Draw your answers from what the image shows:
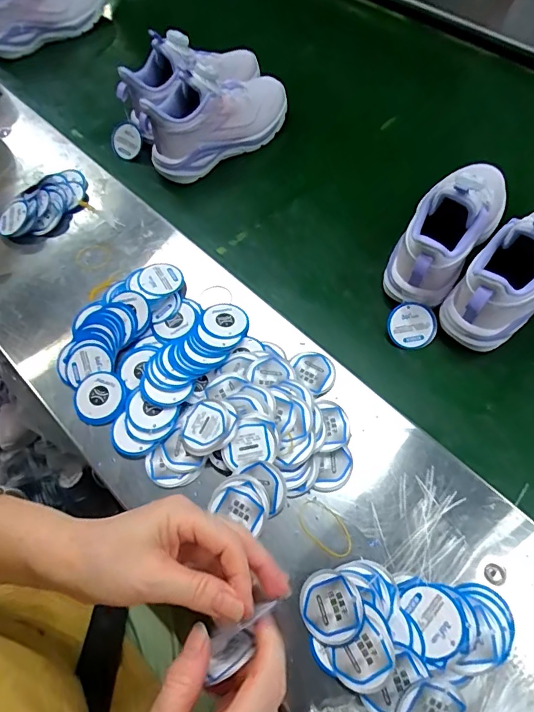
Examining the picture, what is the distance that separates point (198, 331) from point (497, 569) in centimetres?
33.3

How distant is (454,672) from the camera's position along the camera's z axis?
1.038 ft

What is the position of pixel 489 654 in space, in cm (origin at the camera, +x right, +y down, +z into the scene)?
(15.8, 21.1, 31.7)

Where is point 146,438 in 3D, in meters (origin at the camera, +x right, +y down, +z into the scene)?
(-0.111, 0.076, 0.411)

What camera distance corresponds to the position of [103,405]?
428mm

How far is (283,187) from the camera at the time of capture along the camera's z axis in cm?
58.2

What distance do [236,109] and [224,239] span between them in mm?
165

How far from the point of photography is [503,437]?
42.4 cm

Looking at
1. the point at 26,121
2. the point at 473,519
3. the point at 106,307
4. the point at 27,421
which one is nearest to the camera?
the point at 473,519

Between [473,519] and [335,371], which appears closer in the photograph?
[473,519]

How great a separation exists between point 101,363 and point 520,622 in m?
0.42

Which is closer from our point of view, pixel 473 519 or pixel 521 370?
pixel 473 519

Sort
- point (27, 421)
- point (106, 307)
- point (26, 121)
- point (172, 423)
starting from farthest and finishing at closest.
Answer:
point (27, 421) → point (26, 121) → point (106, 307) → point (172, 423)

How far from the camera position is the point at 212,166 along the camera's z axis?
60.1 cm

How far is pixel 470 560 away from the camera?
356mm

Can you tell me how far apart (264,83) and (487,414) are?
50.3 cm

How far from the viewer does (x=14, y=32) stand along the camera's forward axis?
2.181 feet

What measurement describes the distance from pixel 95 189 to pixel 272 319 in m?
0.29

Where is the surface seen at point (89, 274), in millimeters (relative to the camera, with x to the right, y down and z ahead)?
(-204, -94, 513)

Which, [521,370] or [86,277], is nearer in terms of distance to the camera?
[521,370]

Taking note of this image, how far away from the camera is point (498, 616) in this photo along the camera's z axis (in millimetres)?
328

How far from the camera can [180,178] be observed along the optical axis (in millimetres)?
595

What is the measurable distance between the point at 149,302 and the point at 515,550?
1.324ft
